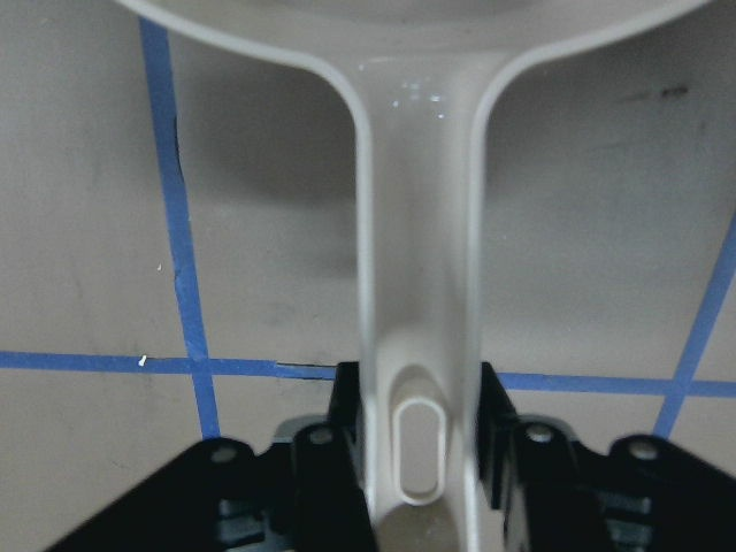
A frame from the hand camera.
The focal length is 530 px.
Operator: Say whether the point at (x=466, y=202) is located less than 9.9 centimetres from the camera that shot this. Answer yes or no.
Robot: no
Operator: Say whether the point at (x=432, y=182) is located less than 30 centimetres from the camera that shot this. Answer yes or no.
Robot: yes
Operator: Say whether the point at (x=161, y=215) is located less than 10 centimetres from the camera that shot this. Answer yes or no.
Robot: no
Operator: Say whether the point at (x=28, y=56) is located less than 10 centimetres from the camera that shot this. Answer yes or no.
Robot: no
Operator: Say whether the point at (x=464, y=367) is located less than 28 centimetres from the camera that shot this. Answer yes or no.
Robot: yes
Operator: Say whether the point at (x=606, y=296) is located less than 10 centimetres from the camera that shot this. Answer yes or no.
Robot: no
